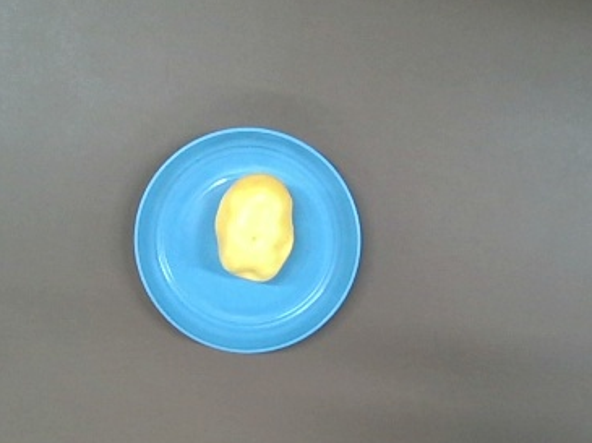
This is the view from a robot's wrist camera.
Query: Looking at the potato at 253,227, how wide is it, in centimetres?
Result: My estimate is 6.7 cm.
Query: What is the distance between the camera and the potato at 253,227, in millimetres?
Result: Maybe 519 mm.
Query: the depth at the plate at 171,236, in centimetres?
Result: 56.3 cm, roughly.
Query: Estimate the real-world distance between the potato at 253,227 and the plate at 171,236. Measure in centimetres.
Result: It's about 8.8 cm.
